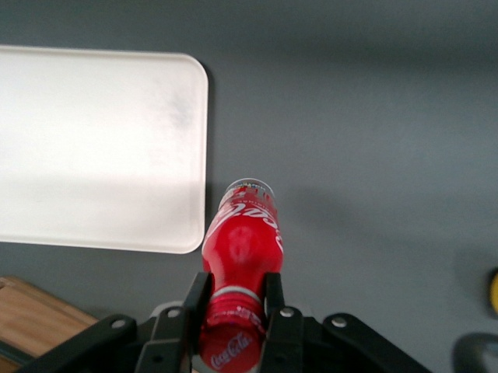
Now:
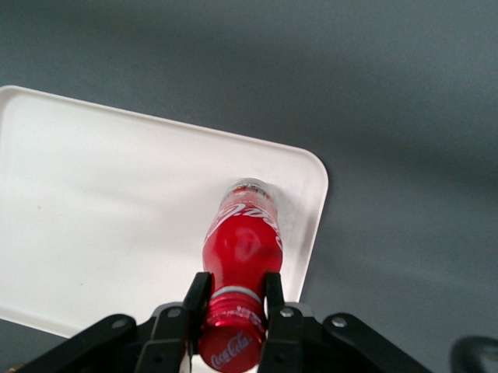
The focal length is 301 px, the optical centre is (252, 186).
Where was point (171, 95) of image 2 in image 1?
[73, 30]
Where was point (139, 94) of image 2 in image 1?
[46, 33]
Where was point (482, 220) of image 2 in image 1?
[330, 87]
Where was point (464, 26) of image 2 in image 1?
out of view
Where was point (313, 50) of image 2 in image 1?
out of view
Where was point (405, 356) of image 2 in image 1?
on the gripper
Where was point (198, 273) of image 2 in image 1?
on the gripper
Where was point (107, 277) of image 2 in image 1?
[57, 190]
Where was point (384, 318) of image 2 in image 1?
[273, 178]
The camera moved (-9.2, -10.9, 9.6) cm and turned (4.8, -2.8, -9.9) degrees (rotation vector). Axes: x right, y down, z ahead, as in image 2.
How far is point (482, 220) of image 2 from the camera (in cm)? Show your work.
In image 1: (330, 87)
Lens distortion: small
Corrected for the turn = (330, 87) rotated by (-4.8, 2.8, 9.9) degrees = (358, 129)
Disparity in x = 358 − 482 = -124 px
Pixels from centre = 358 − 252 = 106 px
Depth = (focal length × move right − pixels from centre × move ahead) ÷ disparity = (301 × (-9.2) − 106 × 9.6) ÷ (-124) = (-2769.2 − 1017.6) ÷ (-124) = -3786.8 ÷ (-124) = 30.5 cm
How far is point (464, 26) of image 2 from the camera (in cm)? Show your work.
In image 1: out of view, so can't triangulate
Depth by eye ≈ 28.3 cm
